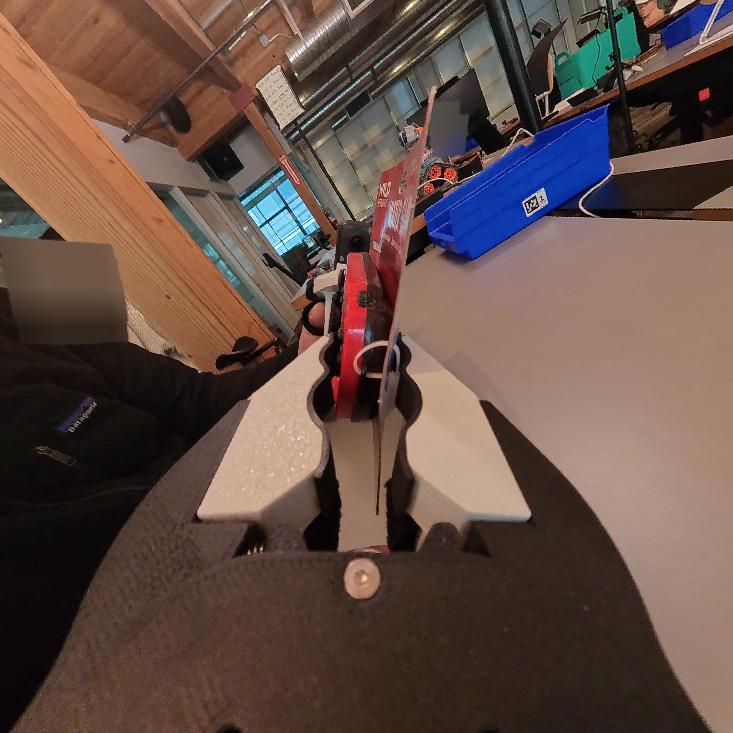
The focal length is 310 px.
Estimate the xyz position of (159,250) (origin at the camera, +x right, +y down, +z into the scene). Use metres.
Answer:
(-0.485, -0.273, 0.722)

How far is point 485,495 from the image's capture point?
0.067 meters

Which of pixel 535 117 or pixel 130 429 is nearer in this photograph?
pixel 130 429

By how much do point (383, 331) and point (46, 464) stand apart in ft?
1.113

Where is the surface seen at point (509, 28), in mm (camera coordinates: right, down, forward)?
(381, -902, 821)

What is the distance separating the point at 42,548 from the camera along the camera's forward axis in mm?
240

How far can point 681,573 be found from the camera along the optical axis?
0.137m

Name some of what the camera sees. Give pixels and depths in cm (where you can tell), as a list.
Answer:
- white cable (584,200)
- dark jacket (79,416): 30.8 cm

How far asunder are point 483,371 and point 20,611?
0.419 meters

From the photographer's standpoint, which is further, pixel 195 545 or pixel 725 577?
pixel 725 577

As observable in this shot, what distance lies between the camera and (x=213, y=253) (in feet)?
14.067

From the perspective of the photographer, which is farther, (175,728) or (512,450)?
(512,450)

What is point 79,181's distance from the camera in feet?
2.137

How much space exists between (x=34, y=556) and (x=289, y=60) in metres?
5.060

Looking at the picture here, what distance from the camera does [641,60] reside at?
1.914m

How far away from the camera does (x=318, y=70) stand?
4.219m

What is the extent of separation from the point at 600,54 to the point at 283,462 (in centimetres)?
331.3

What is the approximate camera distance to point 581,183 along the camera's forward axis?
1.755 ft
